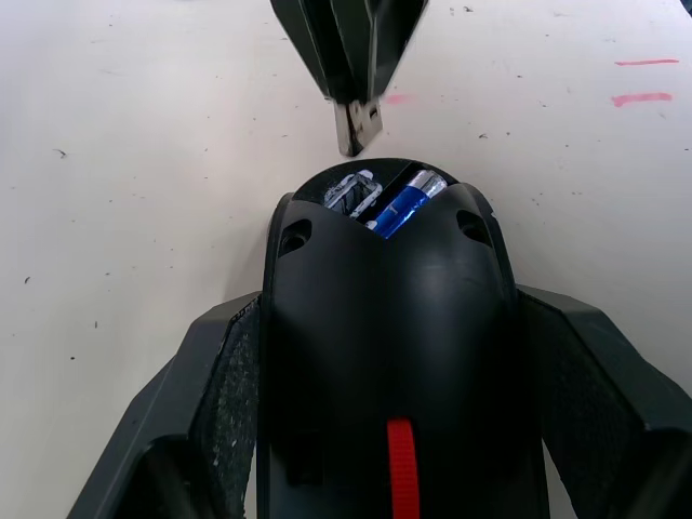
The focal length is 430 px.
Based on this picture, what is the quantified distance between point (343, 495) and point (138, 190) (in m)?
0.111

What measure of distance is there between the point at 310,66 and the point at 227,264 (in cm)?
5.9

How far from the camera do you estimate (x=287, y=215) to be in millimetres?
103

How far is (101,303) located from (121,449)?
73 mm

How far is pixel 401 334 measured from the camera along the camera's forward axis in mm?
81

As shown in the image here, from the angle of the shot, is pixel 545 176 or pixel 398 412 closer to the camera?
pixel 398 412

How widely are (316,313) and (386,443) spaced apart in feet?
0.091

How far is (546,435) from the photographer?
78mm

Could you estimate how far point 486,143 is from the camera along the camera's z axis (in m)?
0.138

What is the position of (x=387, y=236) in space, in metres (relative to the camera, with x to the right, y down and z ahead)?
(0.008, -0.005, 0.093)

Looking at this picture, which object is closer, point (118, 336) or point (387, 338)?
point (387, 338)

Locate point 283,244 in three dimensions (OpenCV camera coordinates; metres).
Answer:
(-0.015, -0.003, 0.098)

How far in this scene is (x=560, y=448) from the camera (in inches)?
2.88

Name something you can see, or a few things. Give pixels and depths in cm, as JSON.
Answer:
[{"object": "receiver", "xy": [357, 121], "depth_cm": 9.7}]

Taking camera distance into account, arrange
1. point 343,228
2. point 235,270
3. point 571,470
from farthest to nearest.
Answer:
point 235,270 > point 343,228 > point 571,470

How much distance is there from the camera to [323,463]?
0.236ft

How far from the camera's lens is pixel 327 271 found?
3.53 inches

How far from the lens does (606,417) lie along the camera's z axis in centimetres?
5.9
